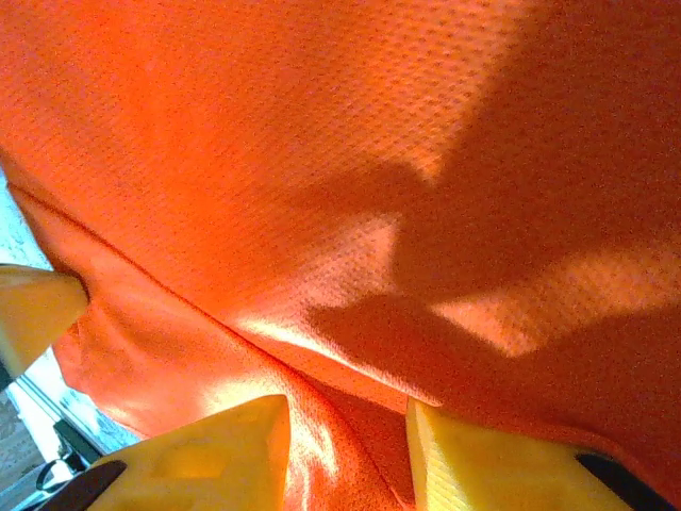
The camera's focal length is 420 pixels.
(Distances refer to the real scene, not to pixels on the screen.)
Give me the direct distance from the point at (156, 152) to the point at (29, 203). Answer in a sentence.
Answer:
The estimated distance from the point at (29, 203) to the point at (156, 152) is 9.2 centimeters.
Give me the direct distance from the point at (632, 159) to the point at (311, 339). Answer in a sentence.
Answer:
The estimated distance from the point at (311, 339) to the point at (632, 159) is 7.1 centimeters.
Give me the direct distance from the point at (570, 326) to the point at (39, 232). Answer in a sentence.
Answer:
The estimated distance from the point at (39, 232) to the point at (570, 326) is 19.3 centimeters.
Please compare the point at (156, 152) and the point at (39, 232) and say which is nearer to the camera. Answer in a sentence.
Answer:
Comparing the point at (156, 152) with the point at (39, 232), the nearer to the camera is the point at (156, 152).
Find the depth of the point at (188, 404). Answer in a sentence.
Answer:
Seen from the camera, the point at (188, 404) lies at a depth of 15.4 centimeters.
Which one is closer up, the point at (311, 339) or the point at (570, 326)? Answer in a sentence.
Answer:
Checking the point at (311, 339) against the point at (570, 326), the one with less depth is the point at (570, 326).
